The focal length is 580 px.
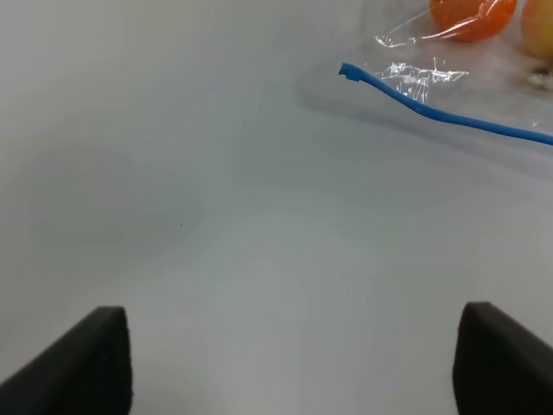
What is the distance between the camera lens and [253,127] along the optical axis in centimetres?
45.5

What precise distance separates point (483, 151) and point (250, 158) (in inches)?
7.02

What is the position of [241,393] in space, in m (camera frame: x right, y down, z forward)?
(-0.020, 0.106, 0.335)

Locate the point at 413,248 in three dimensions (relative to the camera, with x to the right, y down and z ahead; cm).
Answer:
(9.2, 2.8, 39.5)

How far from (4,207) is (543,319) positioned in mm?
360

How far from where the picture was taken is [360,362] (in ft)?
1.14

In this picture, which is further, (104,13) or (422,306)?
(104,13)

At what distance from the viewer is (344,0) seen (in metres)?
0.55

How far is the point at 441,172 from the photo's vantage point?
434 millimetres

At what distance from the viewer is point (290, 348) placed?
13.82 inches

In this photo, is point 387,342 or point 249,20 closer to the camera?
point 387,342

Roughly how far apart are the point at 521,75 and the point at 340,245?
0.785 feet

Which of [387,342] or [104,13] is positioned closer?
[387,342]

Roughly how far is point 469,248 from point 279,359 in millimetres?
151

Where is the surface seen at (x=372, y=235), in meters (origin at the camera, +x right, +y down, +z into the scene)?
(0.065, 0.019, 0.399)

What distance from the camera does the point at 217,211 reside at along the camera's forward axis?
16.03 inches

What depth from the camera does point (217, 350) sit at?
0.35 meters

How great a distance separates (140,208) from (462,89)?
279mm

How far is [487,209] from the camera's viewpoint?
1.363ft

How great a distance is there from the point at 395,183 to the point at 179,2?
0.27 meters

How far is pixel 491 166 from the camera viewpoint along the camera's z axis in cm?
43.9
